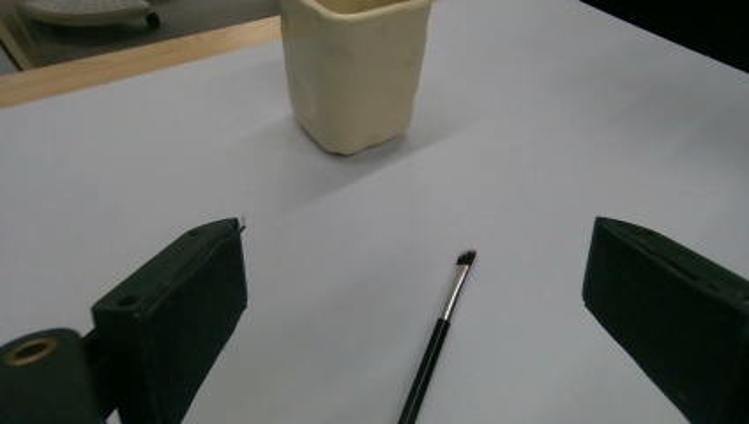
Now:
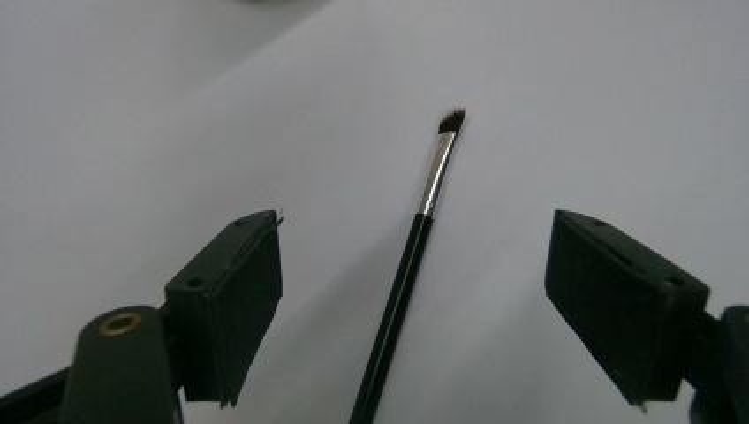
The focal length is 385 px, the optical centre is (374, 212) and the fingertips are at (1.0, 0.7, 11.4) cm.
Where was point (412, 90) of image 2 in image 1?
[440, 233]
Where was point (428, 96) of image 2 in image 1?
[451, 238]
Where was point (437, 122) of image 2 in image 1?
[456, 257]
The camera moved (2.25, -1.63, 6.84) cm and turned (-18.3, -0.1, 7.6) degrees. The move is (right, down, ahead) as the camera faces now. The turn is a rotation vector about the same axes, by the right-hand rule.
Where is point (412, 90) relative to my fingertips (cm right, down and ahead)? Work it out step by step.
Same point in image 1: (440, 233)
Lens distortion: small
With the camera's turn undone = (440, 233) rotated by (18.3, 0.1, -7.6) degrees = (437, 98)
Shift in x = 437 - 412 = 25 px
Pixels from centre = 437 - 374 = 63 px
Depth = (focal length * move right - pixels from centre * move ahead) / shift = (385 * 2.25 - 63 * 6.84) / 25 = (866.25 - 430.92) / 25 = 435.33 / 25 = 17.4 cm
Right of the camera = (x - centre x) * depth / focal length = (412 - 374) * 17.4 / 385 = 1.7 cm
Down from the camera = (y - centre y) * depth / focal length = (90 - 212) * 17.4 / 385 = -5.5 cm
Offset = (right, down, depth) - fingertips = (1.7, -5.5, 17.4) - (1.0, 0.7, 11.4) = (0.7, -6.2, 6.0) cm
Would closing now pinch that exact spot? no
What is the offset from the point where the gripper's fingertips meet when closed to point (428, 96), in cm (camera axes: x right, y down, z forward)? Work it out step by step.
Same point in image 1: (451, 238)
Lens distortion: small
With the camera's turn undone = (451, 238) rotated by (18.3, 0.1, -7.6) degrees = (449, 102)
Shift in x = 449 - 428 = 21 px
Pixels from centre = 449 - 374 = 75 px
Depth = (focal length * move right - pixels from centre * move ahead) / shift = (385 * 2.25 - 75 * 6.84) / 21 = (866.25 - 513) / 21 = 353.25 / 21 = 16.8 cm
Right of the camera = (x - centre x) * depth / focal length = (428 - 374) * 16.8 / 385 = 2.4 cm
Down from the camera = (y - centre y) * depth / focal length = (96 - 212) * 16.8 / 385 = -5.1 cm
Offset = (right, down, depth) - fingertips = (2.4, -5.1, 16.8) - (1.0, 0.7, 11.4) = (1.4, -5.8, 5.4) cm
Would closing now pinch that exact spot? no
